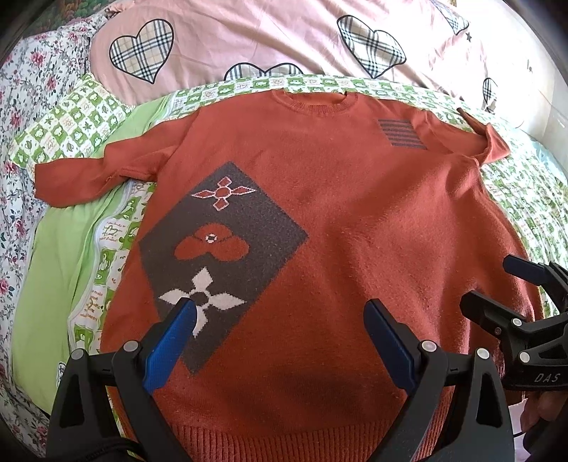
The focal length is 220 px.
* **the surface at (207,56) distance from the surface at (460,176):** 58.5 cm
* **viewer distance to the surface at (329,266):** 16.8 cm
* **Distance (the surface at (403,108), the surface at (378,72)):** 20.7 cm
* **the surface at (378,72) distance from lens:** 42.1 cm
